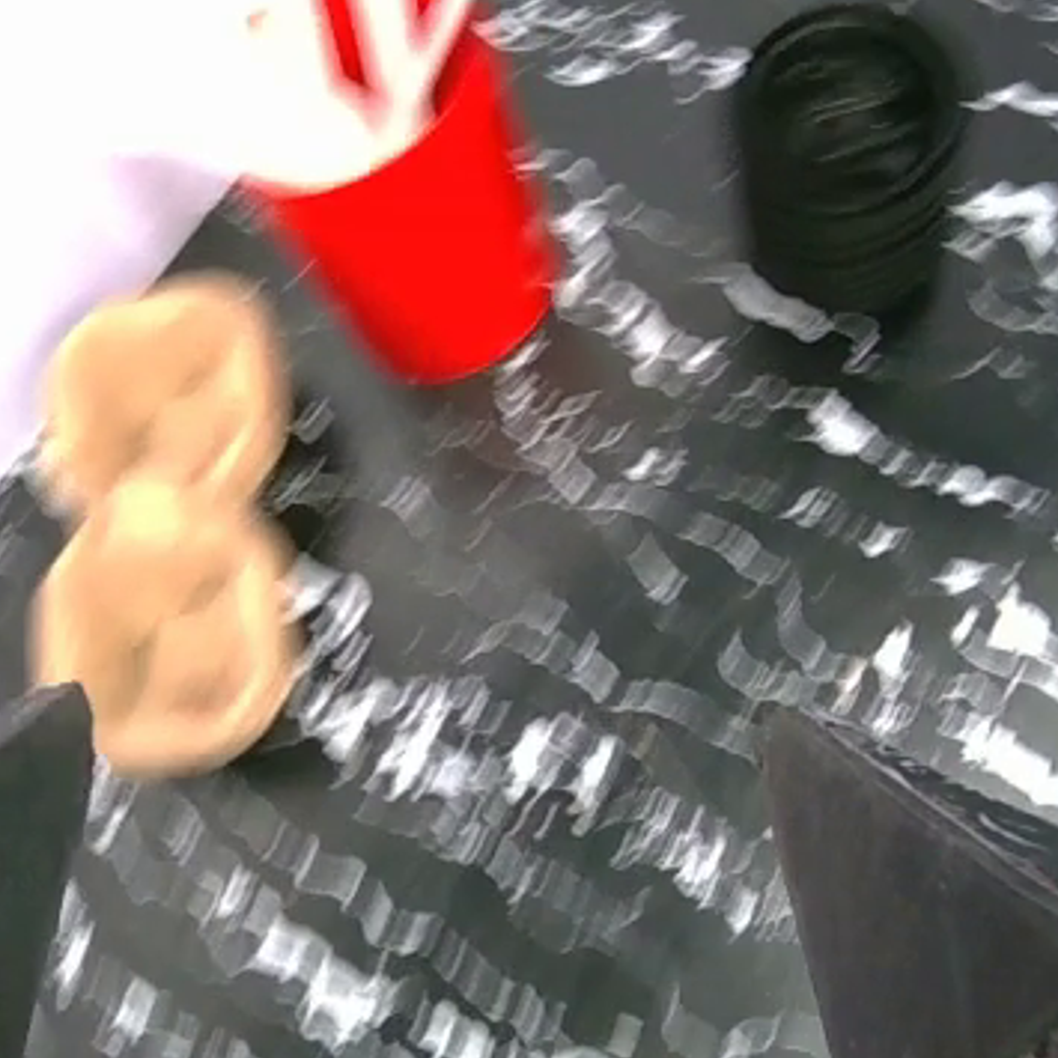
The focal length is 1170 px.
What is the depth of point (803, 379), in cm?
50.8
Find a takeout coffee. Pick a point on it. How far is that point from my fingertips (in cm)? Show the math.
Where the fingertips would meet: at (430, 725), depth ≈ 14.9 cm
Takeout coffee: at (844, 147), depth ≈ 45.2 cm
Forward = object depth - fingertip depth = 45.2 - 14.9 = 30.3 cm
Right of the fingertips ≈ 15.8 cm
Down from the fingertips ≈ -18.6 cm
Straight-line distance = √(forward² + right² + down²) = √(30.3² + 15.8² + (-18.6)²) = 38.9 cm
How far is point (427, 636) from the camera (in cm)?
52.0
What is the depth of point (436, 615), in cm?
52.2
